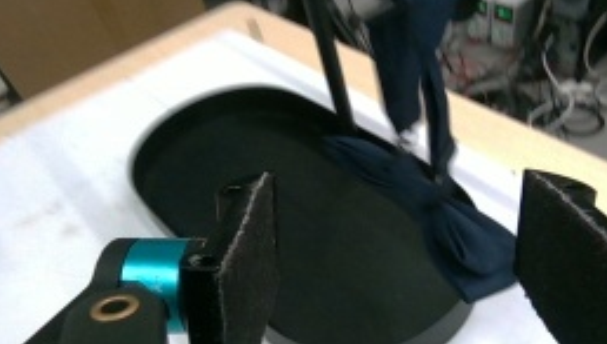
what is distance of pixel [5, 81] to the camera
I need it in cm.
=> Depth: 190.5 cm.
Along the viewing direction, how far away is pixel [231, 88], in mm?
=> Its depth is about 460 mm.
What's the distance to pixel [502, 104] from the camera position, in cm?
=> About 144.6 cm.
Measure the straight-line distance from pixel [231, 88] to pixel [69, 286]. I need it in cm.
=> About 20.6 cm.
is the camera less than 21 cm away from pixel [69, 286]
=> no
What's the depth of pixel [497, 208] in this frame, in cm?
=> Pixel [497, 208] sits about 34.3 cm away.
